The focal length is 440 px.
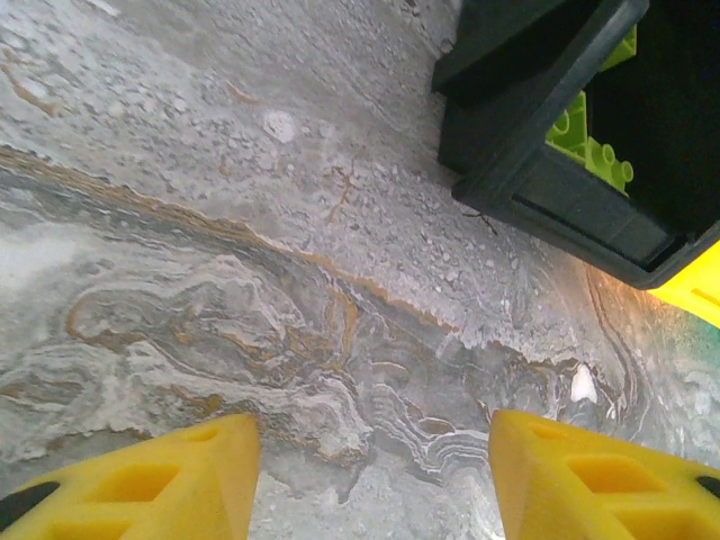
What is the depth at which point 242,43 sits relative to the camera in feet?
0.437

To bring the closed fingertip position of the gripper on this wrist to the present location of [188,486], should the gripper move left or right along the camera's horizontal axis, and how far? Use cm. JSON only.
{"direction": "left", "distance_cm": 2.6}

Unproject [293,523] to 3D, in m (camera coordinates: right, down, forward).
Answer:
(-0.021, 0.072, 0.125)

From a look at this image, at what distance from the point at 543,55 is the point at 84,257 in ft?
0.451

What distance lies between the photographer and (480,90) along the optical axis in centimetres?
15.9

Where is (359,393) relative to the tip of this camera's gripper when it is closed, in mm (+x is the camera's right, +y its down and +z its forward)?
(-3, 4, 49)

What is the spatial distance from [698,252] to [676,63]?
0.094 m

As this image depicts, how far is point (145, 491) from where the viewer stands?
0.235 feet

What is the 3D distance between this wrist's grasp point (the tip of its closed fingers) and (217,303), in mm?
56

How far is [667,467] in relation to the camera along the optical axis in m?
0.065

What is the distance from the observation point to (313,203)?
140 millimetres

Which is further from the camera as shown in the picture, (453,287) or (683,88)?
(683,88)

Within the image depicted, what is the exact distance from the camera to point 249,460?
87 mm

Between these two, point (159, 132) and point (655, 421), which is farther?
point (655, 421)

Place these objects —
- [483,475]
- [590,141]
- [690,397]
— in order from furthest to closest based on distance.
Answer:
[690,397]
[590,141]
[483,475]

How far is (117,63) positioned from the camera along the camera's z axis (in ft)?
0.372

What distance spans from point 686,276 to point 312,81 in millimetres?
178

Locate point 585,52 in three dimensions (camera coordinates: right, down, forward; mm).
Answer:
(57, -57, 114)

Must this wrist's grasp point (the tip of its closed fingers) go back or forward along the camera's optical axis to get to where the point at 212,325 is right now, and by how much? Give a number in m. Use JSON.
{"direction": "forward", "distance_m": 0.026}

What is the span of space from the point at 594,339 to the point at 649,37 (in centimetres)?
15.6

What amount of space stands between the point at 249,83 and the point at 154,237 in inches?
2.18

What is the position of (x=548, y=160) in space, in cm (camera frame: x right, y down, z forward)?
(5.6, -3.4, 13.5)

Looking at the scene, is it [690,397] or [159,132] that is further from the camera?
[690,397]

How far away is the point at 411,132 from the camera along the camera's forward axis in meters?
0.167

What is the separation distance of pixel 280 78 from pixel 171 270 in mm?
70

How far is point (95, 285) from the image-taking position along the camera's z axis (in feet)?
0.345

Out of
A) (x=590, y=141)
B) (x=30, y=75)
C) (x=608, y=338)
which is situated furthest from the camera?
(x=608, y=338)
